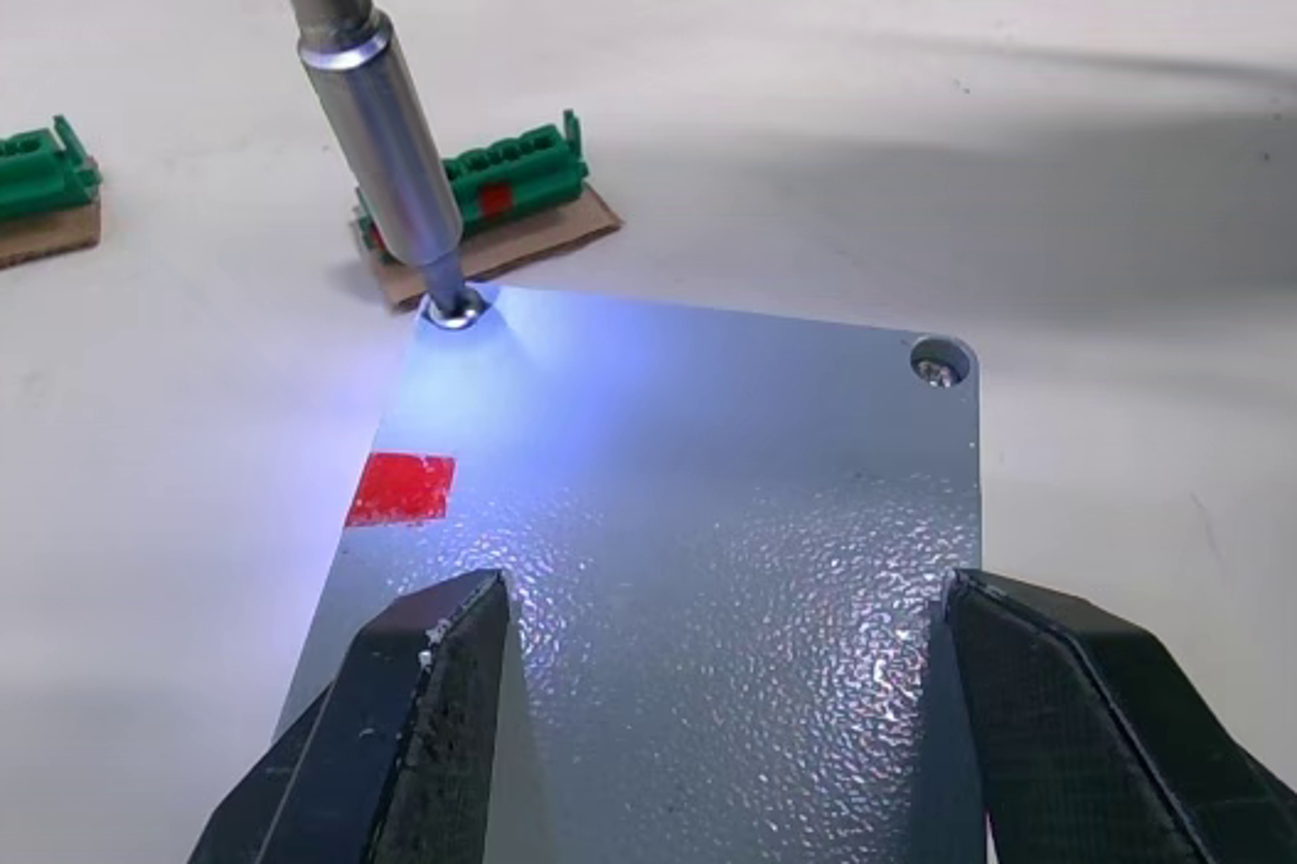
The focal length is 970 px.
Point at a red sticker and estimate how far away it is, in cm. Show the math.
Pixel: (402, 488)
Endpoints: (358, 489), (449, 489)
Size in the image = 449 - 358 = 91 px
Physical size ≈ 1.1 cm
Distance from the camera = focal length × physical size / size in the image = 970 × 1.1 / 91 = 11.7 cm
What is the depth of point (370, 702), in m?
0.07
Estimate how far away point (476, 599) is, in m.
0.09
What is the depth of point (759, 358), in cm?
12.1
